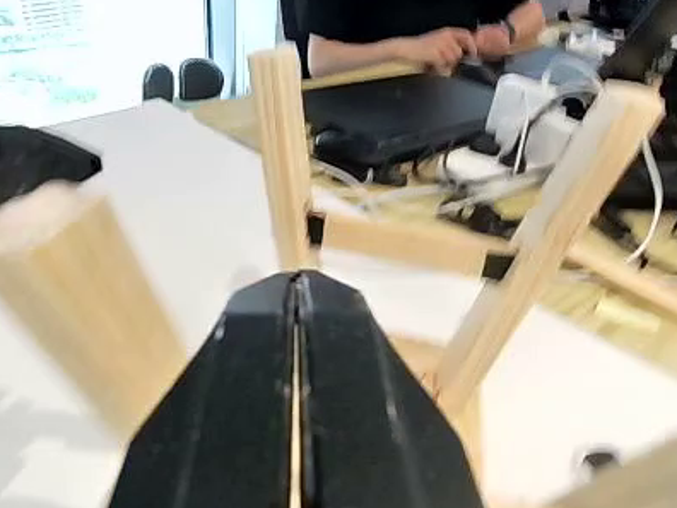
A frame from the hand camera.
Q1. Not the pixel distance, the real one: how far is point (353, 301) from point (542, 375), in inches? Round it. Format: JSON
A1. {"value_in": 15}

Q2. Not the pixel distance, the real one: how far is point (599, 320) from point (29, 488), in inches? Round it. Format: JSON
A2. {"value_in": 18}

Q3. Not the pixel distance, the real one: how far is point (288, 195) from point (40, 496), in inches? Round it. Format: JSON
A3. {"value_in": 9}

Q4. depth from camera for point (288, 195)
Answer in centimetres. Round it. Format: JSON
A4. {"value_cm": 28}

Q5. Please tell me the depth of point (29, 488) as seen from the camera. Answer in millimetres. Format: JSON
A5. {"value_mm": 295}

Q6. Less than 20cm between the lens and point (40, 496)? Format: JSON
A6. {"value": false}

